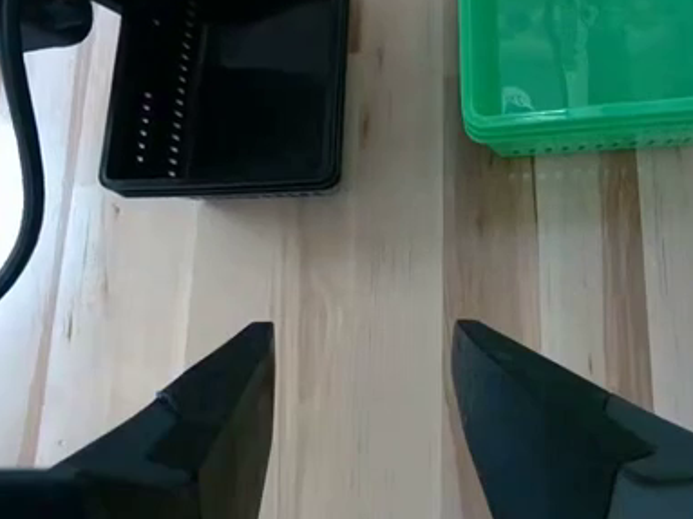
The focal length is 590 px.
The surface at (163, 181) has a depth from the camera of 262 millimetres.
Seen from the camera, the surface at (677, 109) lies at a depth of 207 millimetres.
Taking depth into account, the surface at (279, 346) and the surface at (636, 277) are 167 millimetres apart.
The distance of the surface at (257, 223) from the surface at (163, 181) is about 61 millimetres.
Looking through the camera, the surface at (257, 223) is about 308 millimetres away.
